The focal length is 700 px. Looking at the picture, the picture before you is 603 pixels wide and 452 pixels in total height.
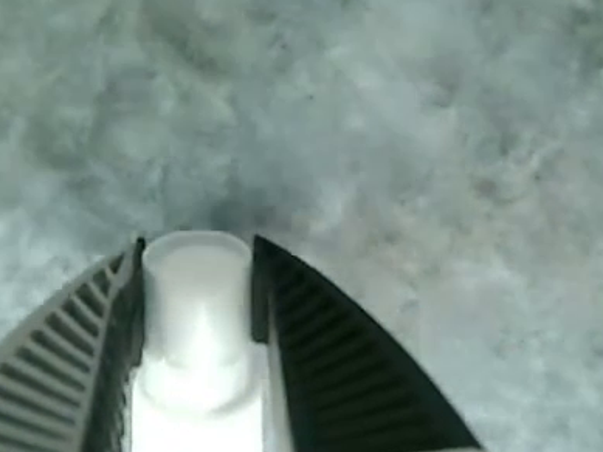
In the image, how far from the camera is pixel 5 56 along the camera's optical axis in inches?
4.99

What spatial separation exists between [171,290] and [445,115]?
0.217 feet

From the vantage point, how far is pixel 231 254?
129 mm

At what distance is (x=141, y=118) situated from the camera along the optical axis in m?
0.14

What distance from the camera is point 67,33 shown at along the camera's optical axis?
0.13 m

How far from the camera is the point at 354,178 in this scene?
0.15 metres

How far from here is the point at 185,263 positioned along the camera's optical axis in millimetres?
126

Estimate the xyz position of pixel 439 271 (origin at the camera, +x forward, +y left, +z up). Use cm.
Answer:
(16.3, -3.1, -1.0)

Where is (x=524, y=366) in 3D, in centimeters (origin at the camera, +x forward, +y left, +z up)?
(18.0, -5.4, -3.4)

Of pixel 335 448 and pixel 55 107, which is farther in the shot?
pixel 55 107

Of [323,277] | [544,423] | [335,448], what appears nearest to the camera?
[335,448]

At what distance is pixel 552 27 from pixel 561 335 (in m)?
0.08

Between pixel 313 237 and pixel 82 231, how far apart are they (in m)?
0.05

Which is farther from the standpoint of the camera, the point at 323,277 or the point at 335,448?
the point at 323,277

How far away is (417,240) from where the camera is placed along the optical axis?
0.520 ft

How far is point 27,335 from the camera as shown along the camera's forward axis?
104 millimetres

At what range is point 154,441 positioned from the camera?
13.5 centimetres

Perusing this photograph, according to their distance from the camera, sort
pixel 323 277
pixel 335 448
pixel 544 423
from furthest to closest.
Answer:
pixel 544 423 > pixel 323 277 > pixel 335 448

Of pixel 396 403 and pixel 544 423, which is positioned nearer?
pixel 396 403

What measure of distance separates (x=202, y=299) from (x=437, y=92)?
0.06 m

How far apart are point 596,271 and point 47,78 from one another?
0.13 metres

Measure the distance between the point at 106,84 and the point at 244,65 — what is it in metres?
0.03

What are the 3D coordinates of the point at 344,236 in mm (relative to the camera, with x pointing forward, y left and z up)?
(156, -9, -2)
